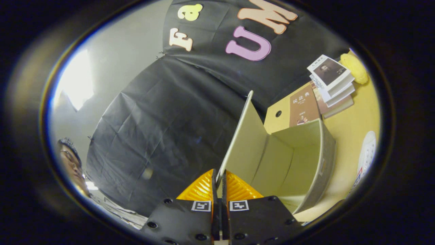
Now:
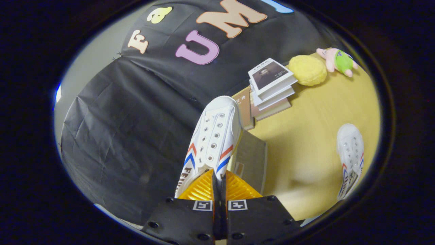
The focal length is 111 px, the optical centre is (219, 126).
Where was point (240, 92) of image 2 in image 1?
[300, 89]
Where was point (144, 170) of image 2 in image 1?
[193, 167]
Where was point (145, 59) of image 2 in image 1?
[192, 56]
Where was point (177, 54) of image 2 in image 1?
[227, 50]
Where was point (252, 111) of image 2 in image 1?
[320, 108]
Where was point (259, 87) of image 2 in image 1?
[326, 83]
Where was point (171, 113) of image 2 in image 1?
[227, 110]
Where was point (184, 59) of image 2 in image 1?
[235, 55]
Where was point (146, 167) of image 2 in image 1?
[197, 164]
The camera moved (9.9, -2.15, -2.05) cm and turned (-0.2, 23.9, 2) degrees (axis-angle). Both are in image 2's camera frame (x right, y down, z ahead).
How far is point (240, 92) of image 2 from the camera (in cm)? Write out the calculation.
Match in image 1: (300, 89)
Lens distortion: too large to triangulate
Depth by eye ≈ 64.4 cm
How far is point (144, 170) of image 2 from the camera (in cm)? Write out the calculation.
Match in image 1: (193, 167)
Lens distortion: too large to triangulate
Depth by eye ≈ 65.0 cm
